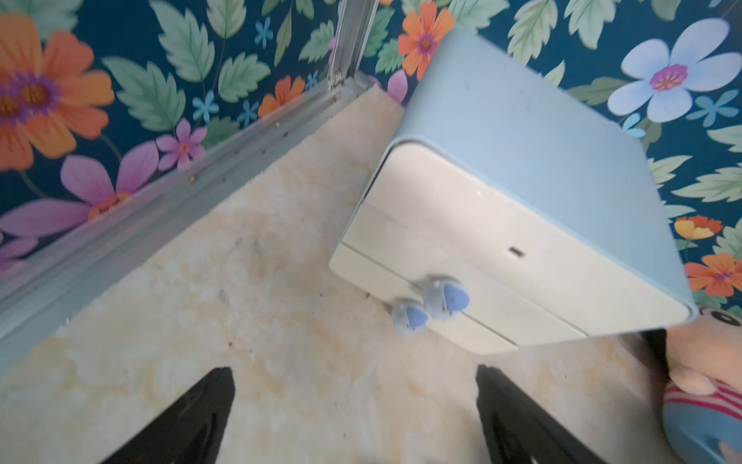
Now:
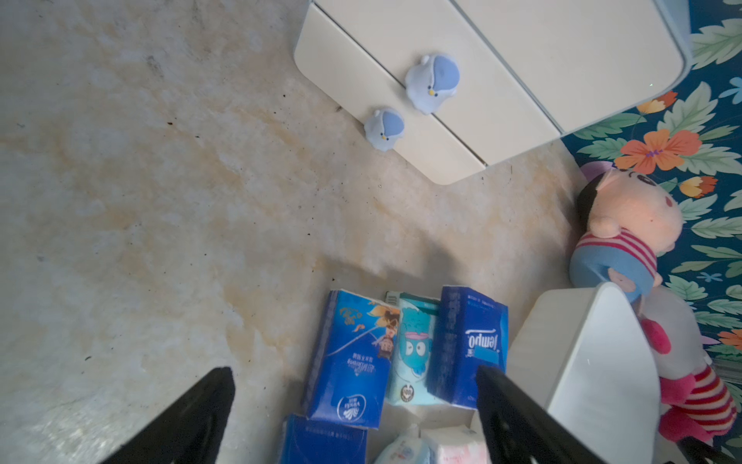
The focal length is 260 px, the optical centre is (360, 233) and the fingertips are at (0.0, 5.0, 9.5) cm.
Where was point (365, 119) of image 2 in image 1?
[392, 304]
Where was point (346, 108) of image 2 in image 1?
[374, 295]
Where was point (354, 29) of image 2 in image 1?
[378, 257]
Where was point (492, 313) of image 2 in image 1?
out of view
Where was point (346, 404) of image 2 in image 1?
out of view
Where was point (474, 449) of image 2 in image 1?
out of view
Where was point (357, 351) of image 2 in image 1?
out of view
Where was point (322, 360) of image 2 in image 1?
out of view
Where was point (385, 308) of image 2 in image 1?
out of view
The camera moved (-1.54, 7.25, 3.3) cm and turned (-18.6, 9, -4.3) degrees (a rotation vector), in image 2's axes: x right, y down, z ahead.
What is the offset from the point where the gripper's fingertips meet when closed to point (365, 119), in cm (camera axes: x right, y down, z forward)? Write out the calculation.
Match in image 1: (392, 304)
Lens distortion: small, but non-square pixels can throw off triangulation
Depth by eye ≈ 22.3 cm
Right of the camera ≈ 0.4 cm
Down from the camera ≈ -9.2 cm
Offset = (right, down, depth) − fingertips = (0.4, -9.2, 22.3) − (0.0, 5.0, 9.5) = (0.4, -14.2, 12.8) cm
Between the fingers? no
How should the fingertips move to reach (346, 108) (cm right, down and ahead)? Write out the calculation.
Match in image 1: (374, 295)
Lens distortion: small, but non-square pixels can throw off triangulation
Depth by eye ≈ 22.2 cm
Right of the camera ≈ -1.2 cm
Down from the camera ≈ -10.0 cm
Offset = (right, down, depth) − fingertips = (-1.2, -10.0, 22.2) − (0.0, 5.0, 9.5) = (-1.2, -15.0, 12.7) cm
Between the fingers? no
